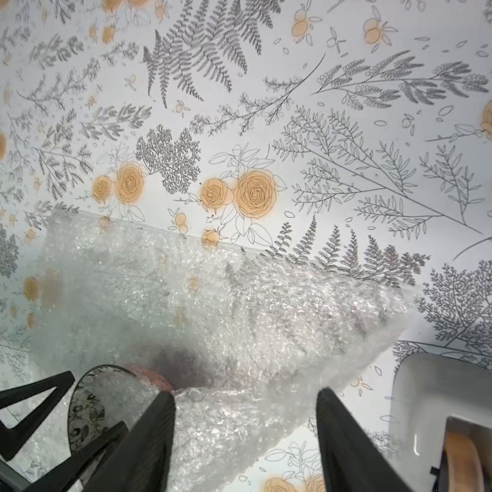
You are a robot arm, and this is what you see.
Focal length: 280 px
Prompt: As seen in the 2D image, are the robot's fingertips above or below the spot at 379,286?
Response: Below.

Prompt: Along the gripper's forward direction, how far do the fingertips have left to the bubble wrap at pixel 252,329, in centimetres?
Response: 12.3

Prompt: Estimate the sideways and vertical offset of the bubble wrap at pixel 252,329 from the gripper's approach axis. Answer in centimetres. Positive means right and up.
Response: (0.8, -7.8)

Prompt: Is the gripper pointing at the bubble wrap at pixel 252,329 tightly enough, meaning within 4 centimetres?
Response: No.

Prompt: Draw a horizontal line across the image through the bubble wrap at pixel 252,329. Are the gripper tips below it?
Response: Yes.

